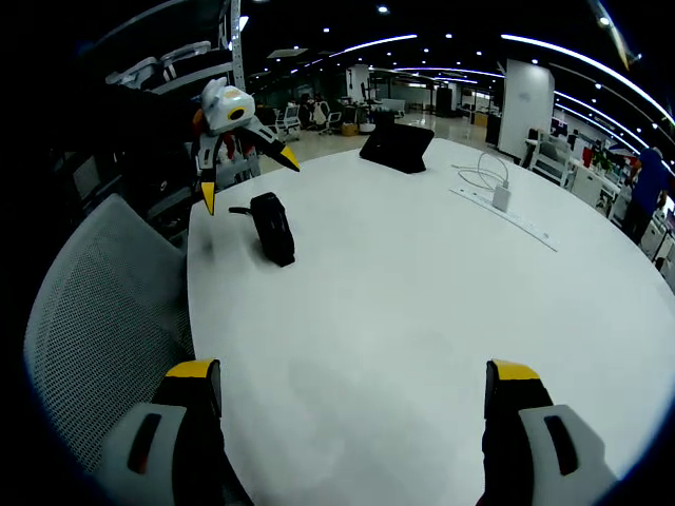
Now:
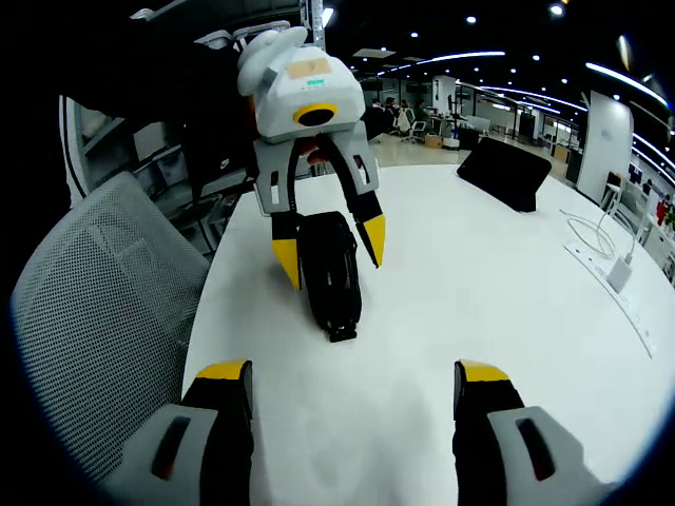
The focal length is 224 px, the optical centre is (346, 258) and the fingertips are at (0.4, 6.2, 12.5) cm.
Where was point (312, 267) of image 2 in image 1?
[261, 219]
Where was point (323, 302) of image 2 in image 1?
[270, 242]
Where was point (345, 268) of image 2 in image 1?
[280, 218]
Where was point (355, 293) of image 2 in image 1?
[289, 235]
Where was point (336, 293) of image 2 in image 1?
[278, 235]
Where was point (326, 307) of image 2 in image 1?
[274, 245]
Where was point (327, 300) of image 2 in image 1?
[272, 241]
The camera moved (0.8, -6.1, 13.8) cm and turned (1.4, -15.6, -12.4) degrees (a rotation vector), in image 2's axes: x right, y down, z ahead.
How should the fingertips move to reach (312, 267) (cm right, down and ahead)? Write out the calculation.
Match in image 1: (261, 219)
Lens distortion: too large to triangulate
Estimated depth ≈ 17.1 cm
Right of the camera = (x − centre x) × depth ÷ focal length = (312 − 346) × 17.1 ÷ 224 = -2.6 cm
Down from the camera = (y − centre y) × depth ÷ focal length = (267 − 258) × 17.1 ÷ 224 = 0.7 cm
Offset = (right, down, depth) − fingertips = (-2.6, 0.7, 17.1) − (0.4, 6.2, 12.5) = (-3.0, -5.5, 4.6) cm
Would closing now pinch that exact spot? no
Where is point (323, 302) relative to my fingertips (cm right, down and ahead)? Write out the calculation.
Match in image 1: (270, 242)
Lens distortion: small
With the camera's turn undone = (270, 242) rotated by (-1.4, 15.6, 12.4) degrees = (338, 239)
Disparity in y = 239 − 302 = -63 px
Pixels from centre = 239 − 258 = -19 px
Depth = (focal length × move down − pixels from centre × move ahead) ÷ disparity = (224 × (-6.1) − (-19) × 13.8) ÷ (-63) = (-1366.4 − (-262.2)) ÷ (-63) = -1104.2 ÷ (-63) = 17.5 cm
Right of the camera = (x − centre x) × depth ÷ focal length = (323 − 346) × 17.5 ÷ 224 = -1.8 cm
Down from the camera = (y − centre y) × depth ÷ focal length = (302 − 258) × 17.5 ÷ 224 = 3.4 cm
Offset = (right, down, depth) − fingertips = (-1.8, 3.4, 17.5) − (0.4, 6.2, 12.5) = (-2.2, -2.8, 5.0) cm
Would closing now pinch that exact spot? no
